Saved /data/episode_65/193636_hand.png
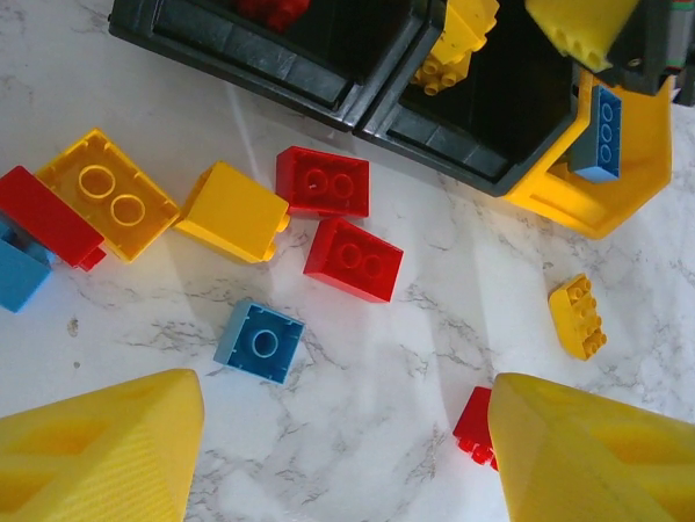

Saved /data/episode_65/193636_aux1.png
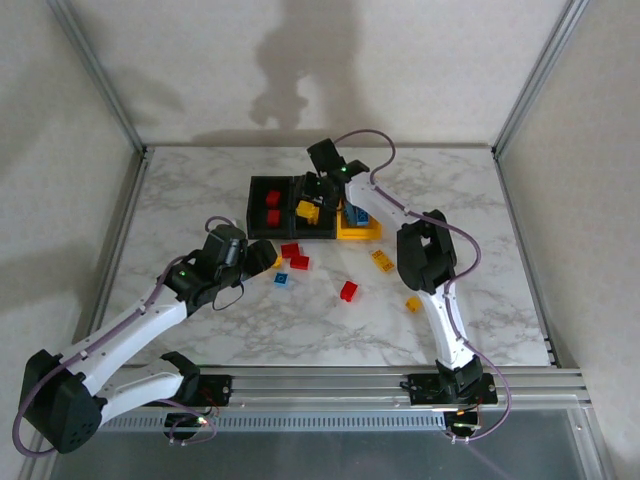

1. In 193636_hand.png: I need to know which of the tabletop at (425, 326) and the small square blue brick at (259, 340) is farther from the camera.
the tabletop
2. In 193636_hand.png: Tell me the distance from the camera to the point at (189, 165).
about 22.2 cm
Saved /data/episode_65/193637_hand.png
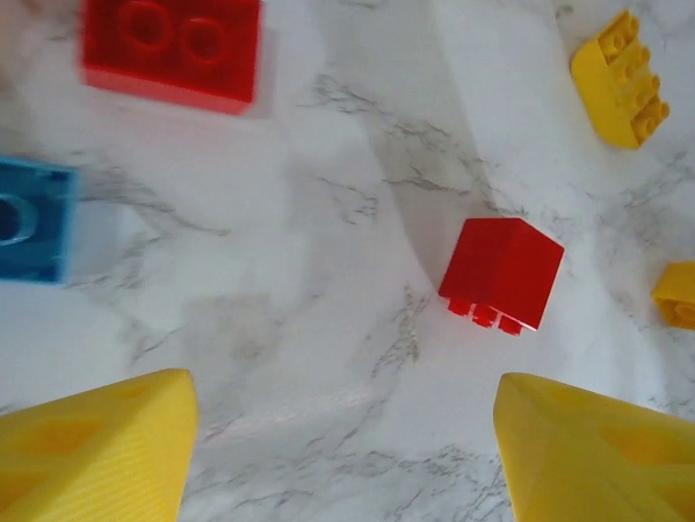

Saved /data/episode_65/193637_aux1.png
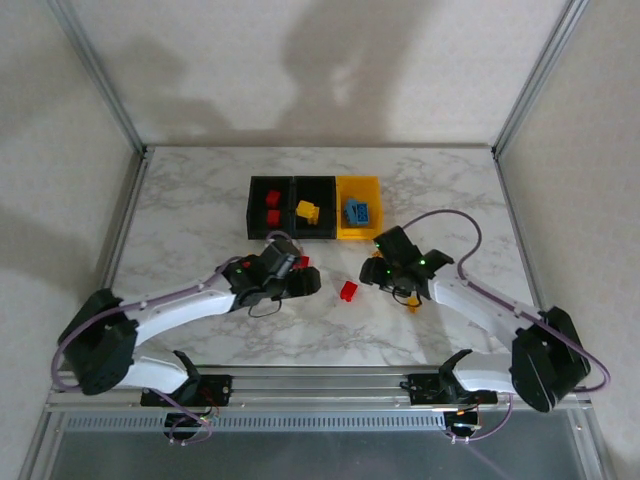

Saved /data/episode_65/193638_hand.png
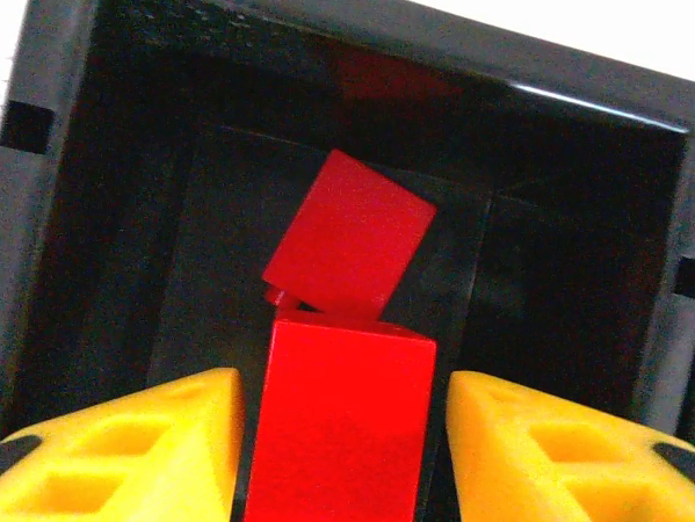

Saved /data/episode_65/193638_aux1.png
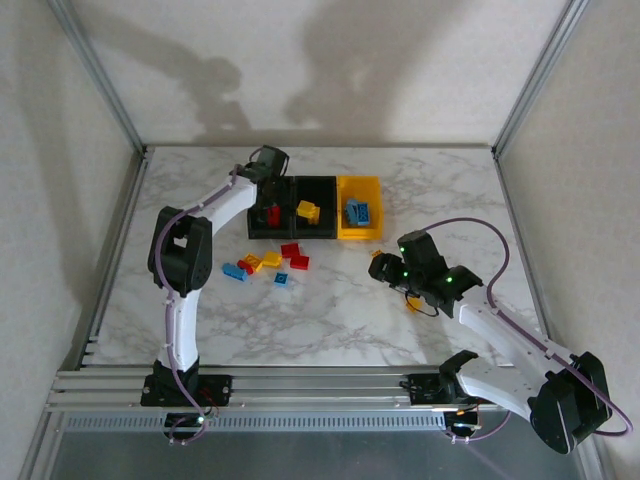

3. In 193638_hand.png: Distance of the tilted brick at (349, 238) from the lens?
about 11.6 cm
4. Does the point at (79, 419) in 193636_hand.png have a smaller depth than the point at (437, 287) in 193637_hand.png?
yes
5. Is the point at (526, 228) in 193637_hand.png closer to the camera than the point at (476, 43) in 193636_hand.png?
yes
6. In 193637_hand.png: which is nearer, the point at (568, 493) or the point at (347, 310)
the point at (568, 493)
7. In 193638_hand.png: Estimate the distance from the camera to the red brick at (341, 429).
about 7.9 cm
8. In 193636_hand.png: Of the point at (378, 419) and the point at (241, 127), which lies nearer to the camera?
the point at (241, 127)
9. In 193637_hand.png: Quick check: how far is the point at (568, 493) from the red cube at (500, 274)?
about 12.0 cm
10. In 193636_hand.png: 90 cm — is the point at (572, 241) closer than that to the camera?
yes
